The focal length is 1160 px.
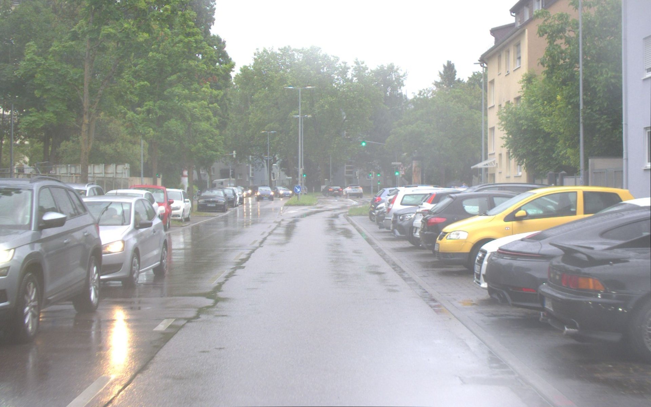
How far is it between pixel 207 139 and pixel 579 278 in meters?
51.4

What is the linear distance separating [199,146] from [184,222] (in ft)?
49.8

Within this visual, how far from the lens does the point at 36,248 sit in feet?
37.6

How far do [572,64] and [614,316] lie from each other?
3593 centimetres

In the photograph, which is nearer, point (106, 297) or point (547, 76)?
point (106, 297)

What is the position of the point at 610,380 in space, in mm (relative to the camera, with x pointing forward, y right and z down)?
(9206, 2274, 1425)

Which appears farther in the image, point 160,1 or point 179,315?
point 160,1

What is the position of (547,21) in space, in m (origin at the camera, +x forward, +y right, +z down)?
(54.75, 10.56, -8.32)

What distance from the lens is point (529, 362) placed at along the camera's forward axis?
1026 centimetres

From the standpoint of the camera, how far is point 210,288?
690 inches

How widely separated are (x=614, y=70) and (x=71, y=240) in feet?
108

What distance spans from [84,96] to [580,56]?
19635mm

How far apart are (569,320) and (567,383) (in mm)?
1287

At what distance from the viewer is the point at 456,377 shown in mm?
9512

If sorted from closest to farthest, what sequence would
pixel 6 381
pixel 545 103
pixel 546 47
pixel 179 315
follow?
pixel 6 381, pixel 179 315, pixel 545 103, pixel 546 47

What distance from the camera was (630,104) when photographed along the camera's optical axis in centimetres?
4241

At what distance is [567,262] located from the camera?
10.8m

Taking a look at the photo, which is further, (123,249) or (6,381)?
(123,249)

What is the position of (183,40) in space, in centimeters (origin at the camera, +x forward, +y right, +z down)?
(4633, -556, -631)

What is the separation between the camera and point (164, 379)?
30.2 feet

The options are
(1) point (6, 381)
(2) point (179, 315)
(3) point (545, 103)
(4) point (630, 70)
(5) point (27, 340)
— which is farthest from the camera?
(3) point (545, 103)

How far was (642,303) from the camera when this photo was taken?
970 cm

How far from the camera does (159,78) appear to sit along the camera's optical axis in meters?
47.8
